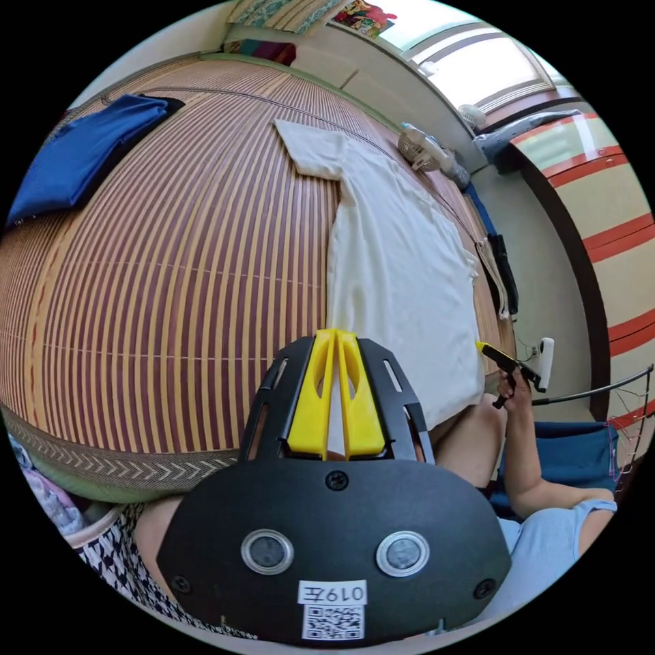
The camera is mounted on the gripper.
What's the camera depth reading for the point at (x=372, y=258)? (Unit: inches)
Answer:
About 11.3 inches
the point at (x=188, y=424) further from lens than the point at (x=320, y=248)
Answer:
No
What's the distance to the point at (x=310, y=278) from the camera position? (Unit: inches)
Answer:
About 9.2 inches
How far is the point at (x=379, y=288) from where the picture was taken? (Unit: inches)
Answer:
About 11.4 inches
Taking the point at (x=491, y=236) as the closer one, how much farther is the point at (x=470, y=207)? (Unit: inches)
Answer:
About 21.4 inches
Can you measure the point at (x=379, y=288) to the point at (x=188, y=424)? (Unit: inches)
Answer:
About 11.9 inches
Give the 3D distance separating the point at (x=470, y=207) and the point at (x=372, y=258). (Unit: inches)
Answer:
About 78.3 inches
